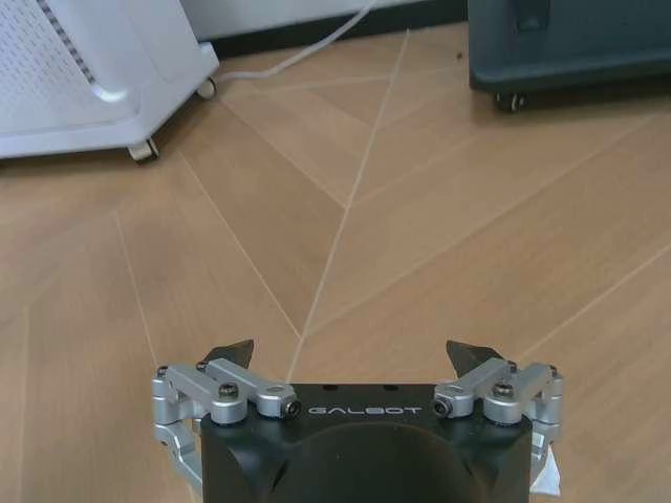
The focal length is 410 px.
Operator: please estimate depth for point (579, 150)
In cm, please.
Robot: Approximately 51.4 centimeters.
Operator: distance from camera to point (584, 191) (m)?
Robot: Approximately 0.462 meters.
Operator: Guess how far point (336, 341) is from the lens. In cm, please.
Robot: Approximately 39.8 centimeters.
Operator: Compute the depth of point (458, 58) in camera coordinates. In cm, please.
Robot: Approximately 78.1 centimeters.
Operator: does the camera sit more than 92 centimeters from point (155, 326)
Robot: No.
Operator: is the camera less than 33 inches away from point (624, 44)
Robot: Yes.
